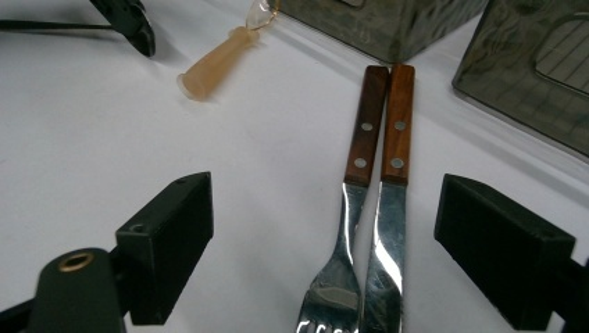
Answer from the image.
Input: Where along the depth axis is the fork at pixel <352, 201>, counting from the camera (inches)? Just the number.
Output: 6
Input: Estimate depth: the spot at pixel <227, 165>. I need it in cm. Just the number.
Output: 17
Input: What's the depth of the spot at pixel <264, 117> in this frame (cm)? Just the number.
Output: 19
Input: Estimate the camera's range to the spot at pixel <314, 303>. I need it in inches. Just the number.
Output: 5
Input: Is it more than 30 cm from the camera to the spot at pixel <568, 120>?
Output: No
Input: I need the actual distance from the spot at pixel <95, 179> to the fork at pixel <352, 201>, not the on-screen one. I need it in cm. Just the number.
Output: 14
